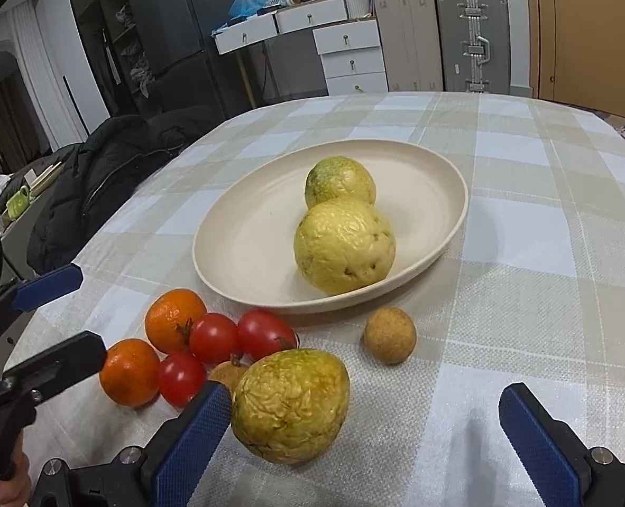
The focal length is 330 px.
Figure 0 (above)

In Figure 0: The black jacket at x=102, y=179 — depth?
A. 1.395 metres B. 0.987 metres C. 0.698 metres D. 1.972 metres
C. 0.698 metres
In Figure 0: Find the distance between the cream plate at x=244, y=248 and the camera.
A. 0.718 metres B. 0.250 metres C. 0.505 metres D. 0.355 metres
B. 0.250 metres
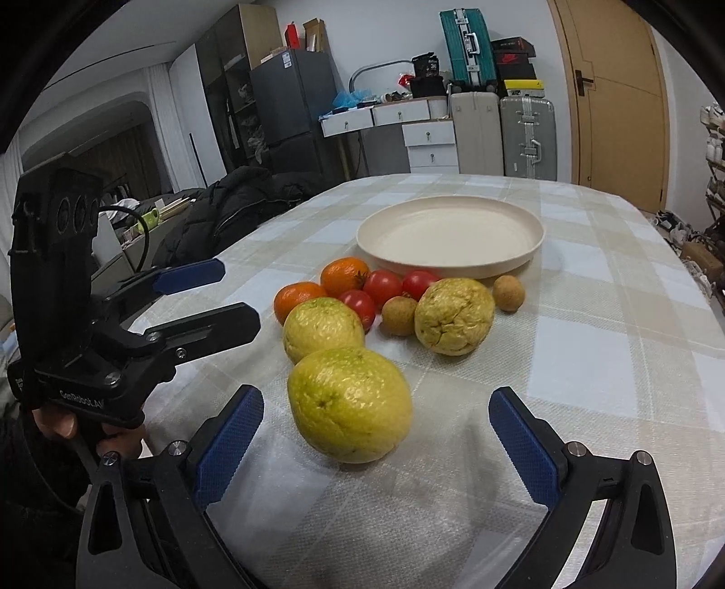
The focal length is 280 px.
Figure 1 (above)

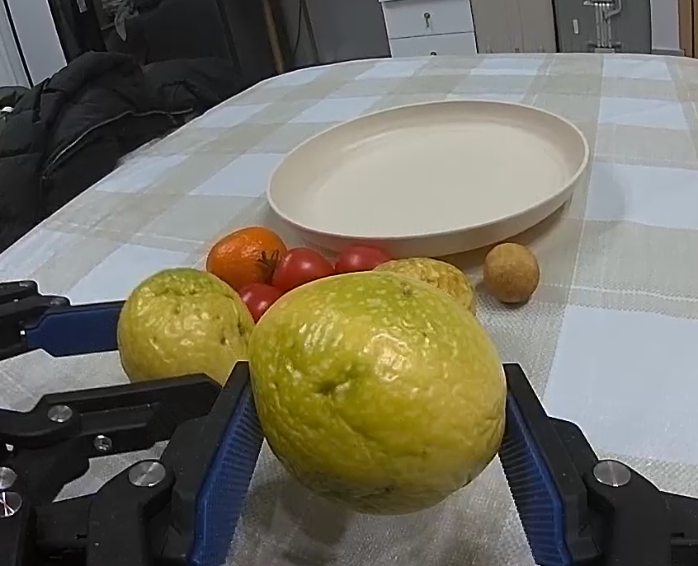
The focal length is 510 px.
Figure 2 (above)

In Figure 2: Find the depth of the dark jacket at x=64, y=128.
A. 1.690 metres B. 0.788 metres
B. 0.788 metres
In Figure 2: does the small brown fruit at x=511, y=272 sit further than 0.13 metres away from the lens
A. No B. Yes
B. Yes
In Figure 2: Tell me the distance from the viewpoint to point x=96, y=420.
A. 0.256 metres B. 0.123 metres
B. 0.123 metres
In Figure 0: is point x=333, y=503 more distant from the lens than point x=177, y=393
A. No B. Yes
A. No
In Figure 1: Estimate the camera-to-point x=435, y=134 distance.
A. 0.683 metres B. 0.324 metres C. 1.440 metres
C. 1.440 metres
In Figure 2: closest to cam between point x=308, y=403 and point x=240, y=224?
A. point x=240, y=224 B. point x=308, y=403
B. point x=308, y=403
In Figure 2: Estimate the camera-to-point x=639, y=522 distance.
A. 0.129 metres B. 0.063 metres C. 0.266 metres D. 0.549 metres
B. 0.063 metres
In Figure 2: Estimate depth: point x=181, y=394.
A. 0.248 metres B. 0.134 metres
B. 0.134 metres
